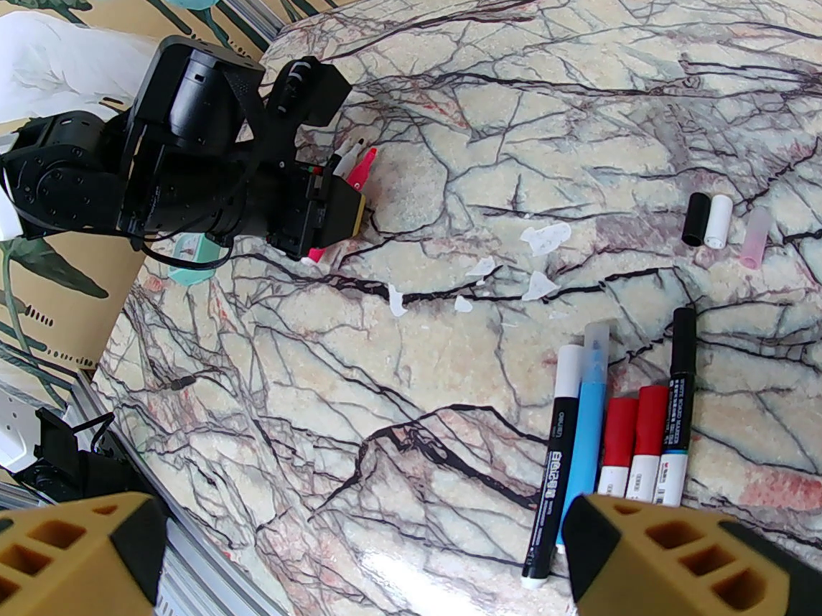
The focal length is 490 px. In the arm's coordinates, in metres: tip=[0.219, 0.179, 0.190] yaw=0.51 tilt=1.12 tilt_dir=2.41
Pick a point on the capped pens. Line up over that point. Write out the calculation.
Capped pens: at (618, 449)
Where the gripper would land: (569, 493)
Gap right in the image ≈ 0.032 m
Gap up in the image ≈ 0.018 m
Image right, in the arm's axes = (cos(yaw), sin(yaw)) = (cos(0.51), sin(0.51)) = (0.873, 0.488)
Image up, in the arm's axes = (-sin(yaw), cos(yaw)) = (-0.488, 0.873)
Move = gap right × image right + gap up × image up = 0.032 × (0.873, 0.488) + 0.018 × (-0.488, 0.873) = (0.019, 0.031) m
Target = tip + move = (0.219, 0.179) + (0.019, 0.031) = (0.238, 0.210) m
Length of the move = √(0.019² + 0.031²) = 0.036 m
Lined up before moving (within 0.02 m)? 0.036 ≥ 0.02, so no
